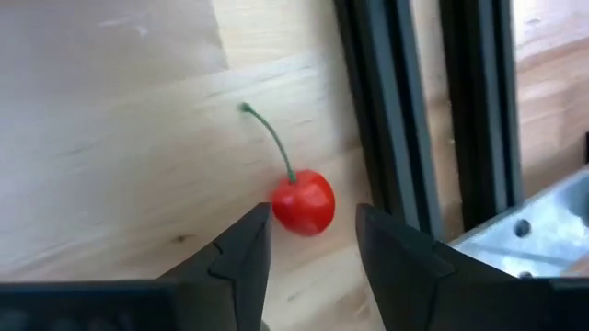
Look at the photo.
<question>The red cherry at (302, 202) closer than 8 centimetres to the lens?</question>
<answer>No</answer>
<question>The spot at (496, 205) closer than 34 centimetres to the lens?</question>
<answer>Yes</answer>
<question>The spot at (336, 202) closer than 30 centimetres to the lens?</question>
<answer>Yes</answer>
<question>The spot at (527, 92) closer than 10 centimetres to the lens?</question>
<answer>No</answer>
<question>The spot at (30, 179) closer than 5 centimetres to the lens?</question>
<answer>No</answer>
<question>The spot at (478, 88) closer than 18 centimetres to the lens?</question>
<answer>Yes</answer>
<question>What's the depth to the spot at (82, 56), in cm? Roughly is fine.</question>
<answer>Approximately 9 centimetres</answer>
